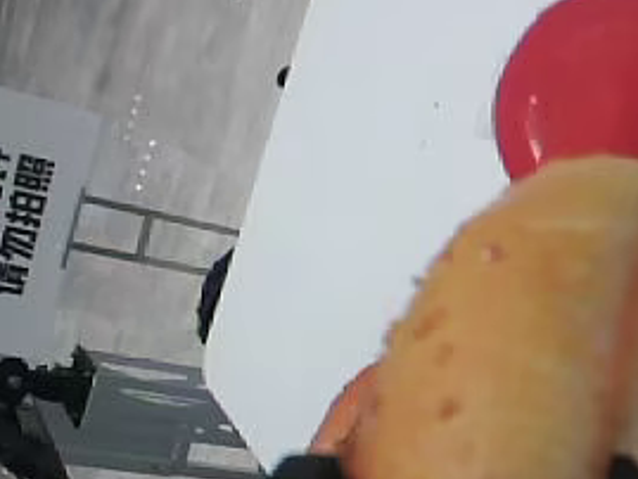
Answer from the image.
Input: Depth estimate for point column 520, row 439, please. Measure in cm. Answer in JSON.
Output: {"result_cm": 9.3}
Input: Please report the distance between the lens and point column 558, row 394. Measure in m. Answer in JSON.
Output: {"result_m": 0.095}
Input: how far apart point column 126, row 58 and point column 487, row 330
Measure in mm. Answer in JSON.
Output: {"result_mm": 4678}
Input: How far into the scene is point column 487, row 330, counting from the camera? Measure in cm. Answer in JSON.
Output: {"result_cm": 10.0}
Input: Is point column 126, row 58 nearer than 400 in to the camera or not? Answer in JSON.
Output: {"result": true}
